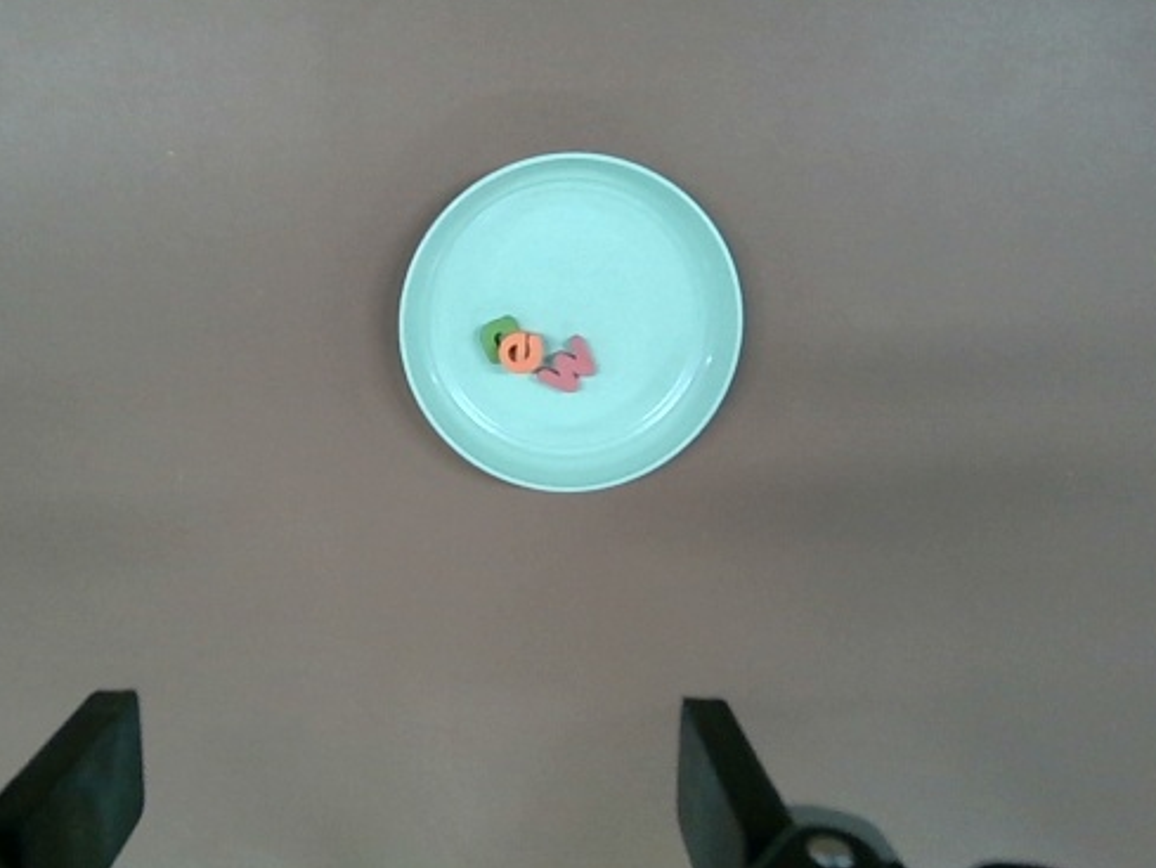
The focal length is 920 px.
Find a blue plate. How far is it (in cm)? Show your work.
Position in the image: (585, 244)
Opposite edges: (400, 322), (741, 322)
Apparent span = 741 - 400 = 341 px
Actual span ≈ 19.7 cm
Distance = focal length * actual span / apparent span = 920 * 19.7 / 341 = 53.1 cm
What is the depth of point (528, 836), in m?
0.636
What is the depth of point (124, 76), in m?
0.523
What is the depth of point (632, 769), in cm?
62.2
